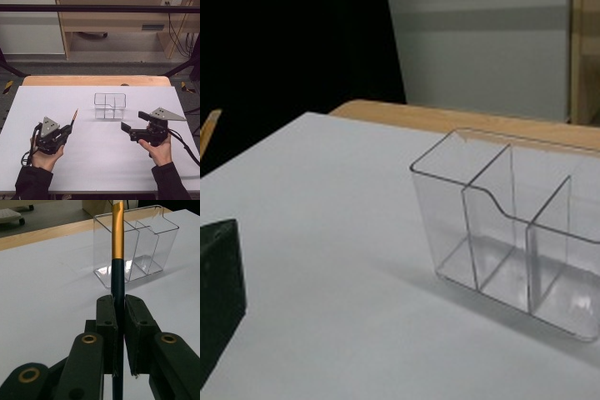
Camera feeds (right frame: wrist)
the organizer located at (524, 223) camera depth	23 centimetres
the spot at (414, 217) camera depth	40 centimetres
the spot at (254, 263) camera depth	39 centimetres
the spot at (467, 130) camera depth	30 centimetres
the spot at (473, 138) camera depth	30 centimetres
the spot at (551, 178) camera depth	28 centimetres
